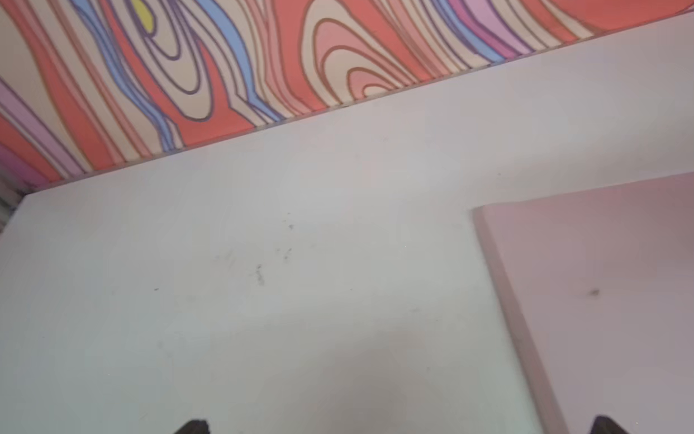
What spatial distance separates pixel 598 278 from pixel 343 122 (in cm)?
30.1

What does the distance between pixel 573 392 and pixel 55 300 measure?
428 millimetres

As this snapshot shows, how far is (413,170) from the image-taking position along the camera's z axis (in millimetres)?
356

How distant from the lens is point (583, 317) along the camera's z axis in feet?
0.734

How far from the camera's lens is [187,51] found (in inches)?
17.77

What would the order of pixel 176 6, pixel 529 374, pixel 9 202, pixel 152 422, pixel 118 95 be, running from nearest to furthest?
pixel 529 374 → pixel 152 422 → pixel 176 6 → pixel 118 95 → pixel 9 202

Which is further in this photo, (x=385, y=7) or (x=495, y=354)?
(x=385, y=7)

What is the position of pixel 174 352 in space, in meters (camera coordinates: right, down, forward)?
(-0.128, 0.096, 0.299)

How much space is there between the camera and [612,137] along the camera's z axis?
315 millimetres

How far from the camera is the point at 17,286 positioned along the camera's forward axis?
39.9cm

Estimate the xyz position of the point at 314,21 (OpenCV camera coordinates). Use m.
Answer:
(-0.033, -0.205, 0.437)

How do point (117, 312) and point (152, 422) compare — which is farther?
point (117, 312)

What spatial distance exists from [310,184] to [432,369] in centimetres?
21.4

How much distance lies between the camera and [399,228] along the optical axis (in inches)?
12.39

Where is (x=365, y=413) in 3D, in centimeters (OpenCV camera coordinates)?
(1.2, 11.3, 22.8)

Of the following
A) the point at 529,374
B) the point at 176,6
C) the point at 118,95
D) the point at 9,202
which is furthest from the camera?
the point at 9,202

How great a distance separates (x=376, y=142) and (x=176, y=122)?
0.265 m

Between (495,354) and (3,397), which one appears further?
(3,397)

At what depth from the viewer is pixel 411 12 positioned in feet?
1.425

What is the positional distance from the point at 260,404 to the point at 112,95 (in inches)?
15.62

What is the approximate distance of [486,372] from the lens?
8.70 inches

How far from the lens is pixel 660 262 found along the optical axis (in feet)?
0.758

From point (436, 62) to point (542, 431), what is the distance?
15.97 inches
